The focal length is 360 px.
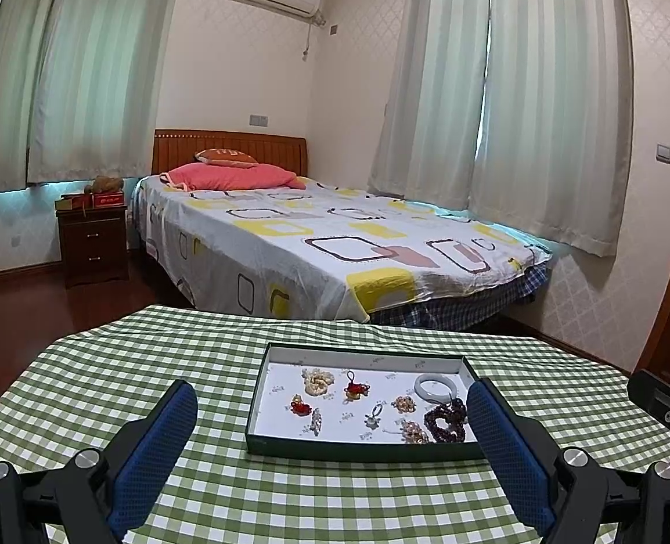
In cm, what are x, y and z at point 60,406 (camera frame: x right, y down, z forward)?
(-37.5, 17.8, 35.6)

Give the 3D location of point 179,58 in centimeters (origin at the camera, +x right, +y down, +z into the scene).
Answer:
(-111.9, -155.6, 208.3)

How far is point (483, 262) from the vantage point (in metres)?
1.305

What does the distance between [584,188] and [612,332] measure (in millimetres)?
757

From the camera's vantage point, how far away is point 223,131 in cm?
253.6

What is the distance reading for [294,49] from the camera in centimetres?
267.7

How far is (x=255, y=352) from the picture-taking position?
575mm

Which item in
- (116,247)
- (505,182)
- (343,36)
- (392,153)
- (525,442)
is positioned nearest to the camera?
(525,442)

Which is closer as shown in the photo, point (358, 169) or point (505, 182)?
point (505, 182)

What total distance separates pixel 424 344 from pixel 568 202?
1374 millimetres

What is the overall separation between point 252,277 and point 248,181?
135.5cm

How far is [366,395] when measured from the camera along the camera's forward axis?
0.499 m

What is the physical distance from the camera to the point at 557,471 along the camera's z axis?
0.214 ft

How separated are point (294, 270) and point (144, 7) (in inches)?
89.94

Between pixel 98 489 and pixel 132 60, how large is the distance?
2.606m

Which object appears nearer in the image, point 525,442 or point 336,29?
point 525,442

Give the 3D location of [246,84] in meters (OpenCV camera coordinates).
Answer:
(-0.703, -1.508, 2.531)

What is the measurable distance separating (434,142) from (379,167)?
1.528 ft

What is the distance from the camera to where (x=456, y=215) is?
2.066m

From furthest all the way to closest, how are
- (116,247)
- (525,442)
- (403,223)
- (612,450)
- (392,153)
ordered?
(392,153)
(116,247)
(403,223)
(612,450)
(525,442)

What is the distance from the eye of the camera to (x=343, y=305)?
76.2cm

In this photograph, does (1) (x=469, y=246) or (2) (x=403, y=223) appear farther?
(2) (x=403, y=223)

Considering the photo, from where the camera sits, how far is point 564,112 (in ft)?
4.631
